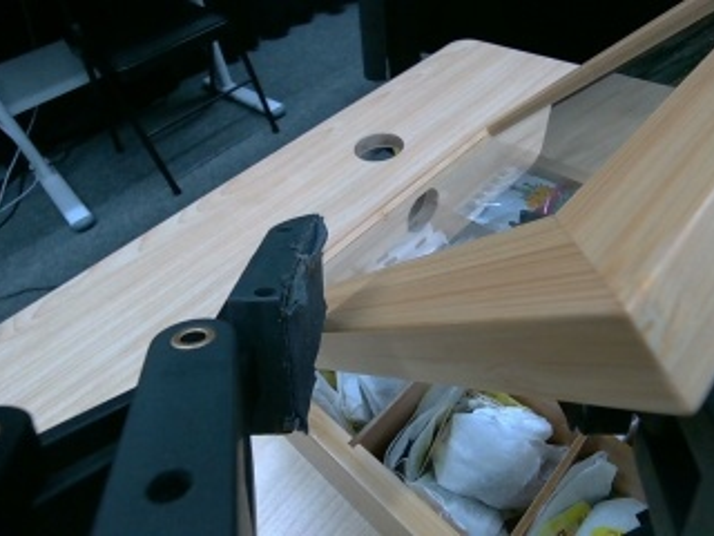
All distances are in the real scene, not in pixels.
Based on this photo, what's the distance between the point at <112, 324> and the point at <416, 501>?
28 cm.
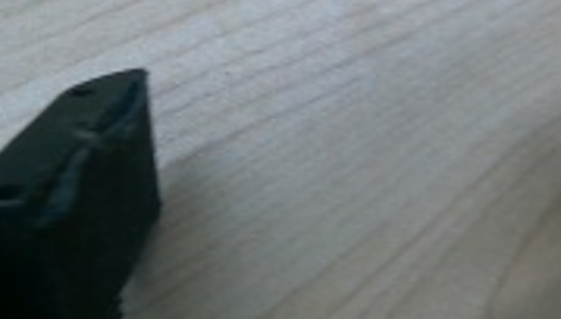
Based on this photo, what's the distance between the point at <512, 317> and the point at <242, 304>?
4 cm.
